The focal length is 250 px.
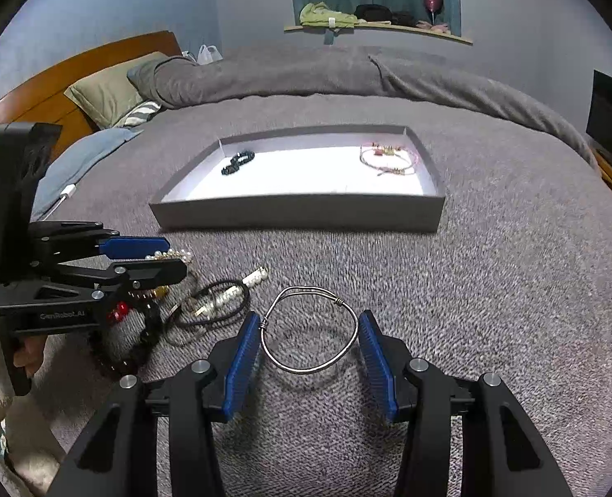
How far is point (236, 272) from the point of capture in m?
0.192

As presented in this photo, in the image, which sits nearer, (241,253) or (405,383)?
(405,383)

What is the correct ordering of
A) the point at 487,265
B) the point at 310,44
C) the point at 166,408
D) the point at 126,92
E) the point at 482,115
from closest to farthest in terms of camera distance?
the point at 166,408 < the point at 487,265 < the point at 482,115 < the point at 126,92 < the point at 310,44

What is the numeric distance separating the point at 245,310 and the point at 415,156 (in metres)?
0.259

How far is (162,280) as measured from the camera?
14.5 centimetres

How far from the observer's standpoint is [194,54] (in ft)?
4.841

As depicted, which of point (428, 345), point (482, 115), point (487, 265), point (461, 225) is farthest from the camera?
point (482, 115)

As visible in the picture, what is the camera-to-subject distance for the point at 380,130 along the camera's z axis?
0.319m

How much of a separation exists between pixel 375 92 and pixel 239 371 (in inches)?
29.60

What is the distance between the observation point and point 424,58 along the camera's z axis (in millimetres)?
846

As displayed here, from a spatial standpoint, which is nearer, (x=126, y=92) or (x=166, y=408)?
(x=166, y=408)

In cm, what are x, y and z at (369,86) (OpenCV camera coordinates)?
(18.2, -46.6, 60.4)

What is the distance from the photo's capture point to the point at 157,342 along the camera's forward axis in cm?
14.8

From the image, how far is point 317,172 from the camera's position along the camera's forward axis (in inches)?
11.73

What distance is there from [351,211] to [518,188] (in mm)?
252

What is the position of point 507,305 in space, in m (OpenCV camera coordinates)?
(0.141, 0.039, 0.133)

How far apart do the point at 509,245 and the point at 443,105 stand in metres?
0.575

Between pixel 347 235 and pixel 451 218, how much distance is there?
10.5 centimetres

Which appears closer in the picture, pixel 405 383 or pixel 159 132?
pixel 405 383

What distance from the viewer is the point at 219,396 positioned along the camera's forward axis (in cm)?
6.6

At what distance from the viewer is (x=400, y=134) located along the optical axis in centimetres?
31.3

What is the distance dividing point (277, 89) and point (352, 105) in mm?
299

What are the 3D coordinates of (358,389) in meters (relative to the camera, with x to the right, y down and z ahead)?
(0.028, 0.074, 0.117)
